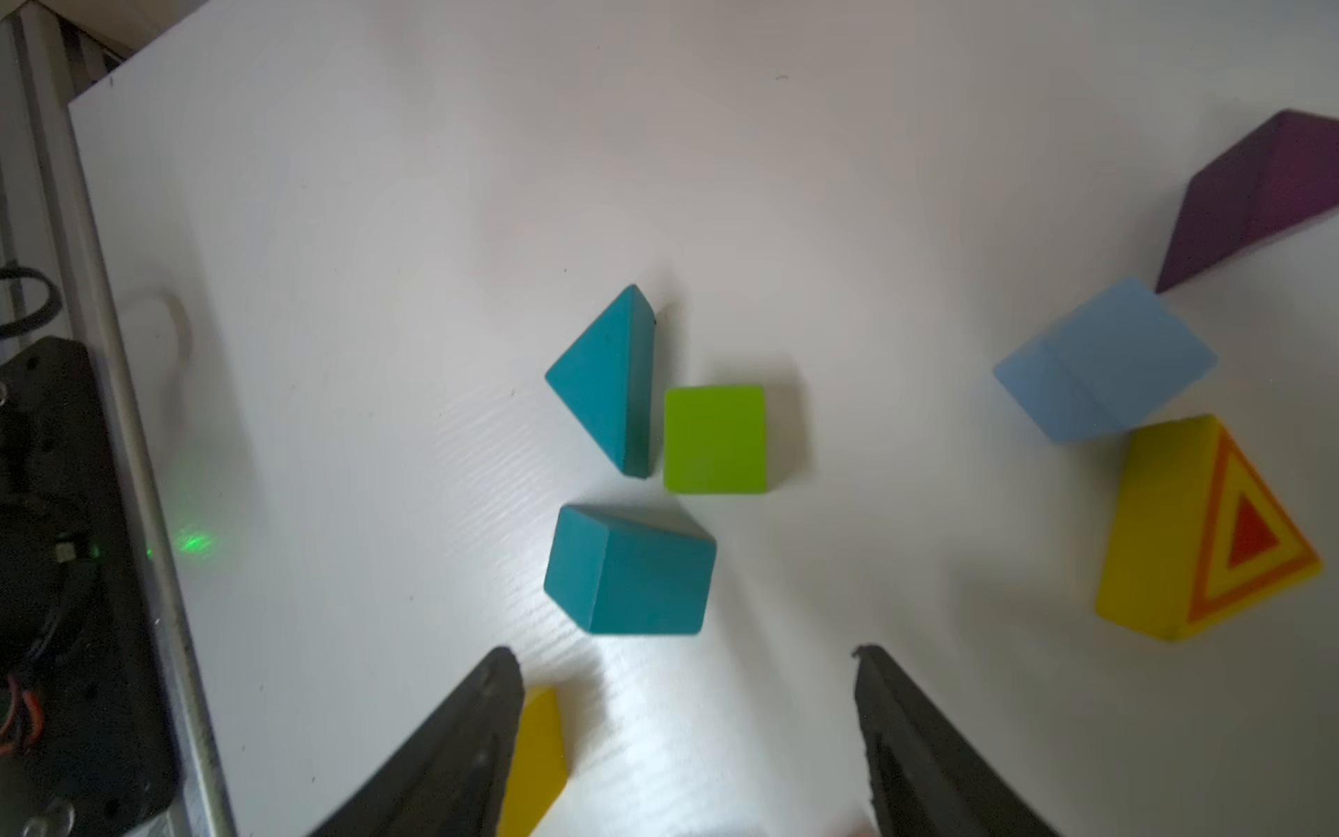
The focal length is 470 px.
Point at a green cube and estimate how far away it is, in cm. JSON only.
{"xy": [714, 437], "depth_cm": 13.6}
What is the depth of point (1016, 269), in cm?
15.7
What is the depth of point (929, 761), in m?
0.069
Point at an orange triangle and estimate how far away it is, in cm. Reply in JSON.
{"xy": [1194, 528], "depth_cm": 11.8}
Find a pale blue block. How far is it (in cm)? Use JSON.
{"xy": [1101, 363], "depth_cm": 12.7}
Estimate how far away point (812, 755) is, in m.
0.143
